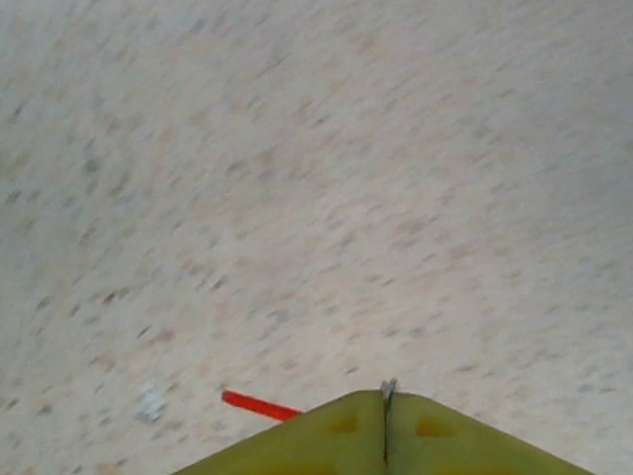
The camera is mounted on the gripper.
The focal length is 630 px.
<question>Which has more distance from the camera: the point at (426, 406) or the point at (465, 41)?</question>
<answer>the point at (465, 41)</answer>
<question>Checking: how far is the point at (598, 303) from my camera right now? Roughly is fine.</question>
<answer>about 265 millimetres</answer>
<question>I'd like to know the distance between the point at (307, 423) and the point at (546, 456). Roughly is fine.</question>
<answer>about 29 millimetres</answer>
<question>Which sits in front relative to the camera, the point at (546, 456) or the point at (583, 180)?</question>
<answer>the point at (546, 456)</answer>
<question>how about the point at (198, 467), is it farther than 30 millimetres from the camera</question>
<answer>yes</answer>
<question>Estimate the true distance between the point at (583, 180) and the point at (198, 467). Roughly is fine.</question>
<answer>about 254 millimetres</answer>
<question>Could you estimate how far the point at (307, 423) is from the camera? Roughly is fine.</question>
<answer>about 82 millimetres</answer>
